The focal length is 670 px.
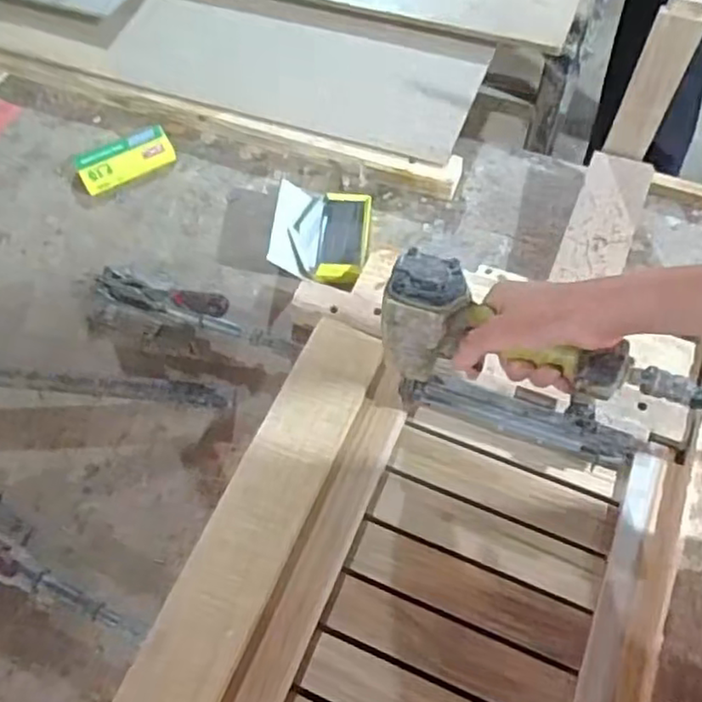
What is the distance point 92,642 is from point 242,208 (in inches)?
20.44

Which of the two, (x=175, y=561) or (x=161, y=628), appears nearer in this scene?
(x=161, y=628)

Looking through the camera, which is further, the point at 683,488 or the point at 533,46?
the point at 533,46

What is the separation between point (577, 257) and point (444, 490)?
308 mm

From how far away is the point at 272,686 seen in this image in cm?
54.9

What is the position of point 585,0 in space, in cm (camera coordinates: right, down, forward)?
(33.5, -50.2, 96.3)

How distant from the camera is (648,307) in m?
0.463

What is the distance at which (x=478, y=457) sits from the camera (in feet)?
2.136

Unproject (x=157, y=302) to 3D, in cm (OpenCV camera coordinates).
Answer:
(-21.2, -5.3, 73.7)

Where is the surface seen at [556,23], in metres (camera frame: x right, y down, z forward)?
(0.288, -0.459, 0.942)

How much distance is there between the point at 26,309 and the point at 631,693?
0.736 metres

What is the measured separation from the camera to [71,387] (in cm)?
70.5

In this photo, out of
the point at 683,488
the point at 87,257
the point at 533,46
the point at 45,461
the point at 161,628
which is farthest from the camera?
the point at 533,46

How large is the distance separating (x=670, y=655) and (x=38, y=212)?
2.744 ft

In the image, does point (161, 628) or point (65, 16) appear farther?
point (65, 16)

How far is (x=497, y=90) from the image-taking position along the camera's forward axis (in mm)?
1097

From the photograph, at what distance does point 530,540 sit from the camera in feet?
2.007

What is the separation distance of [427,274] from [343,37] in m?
0.568

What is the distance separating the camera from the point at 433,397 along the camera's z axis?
2.085 ft

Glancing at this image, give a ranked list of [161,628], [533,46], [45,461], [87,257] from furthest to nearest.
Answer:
[533,46], [87,257], [45,461], [161,628]

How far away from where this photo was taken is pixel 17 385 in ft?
2.317

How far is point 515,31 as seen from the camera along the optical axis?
919mm

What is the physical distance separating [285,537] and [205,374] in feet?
0.731
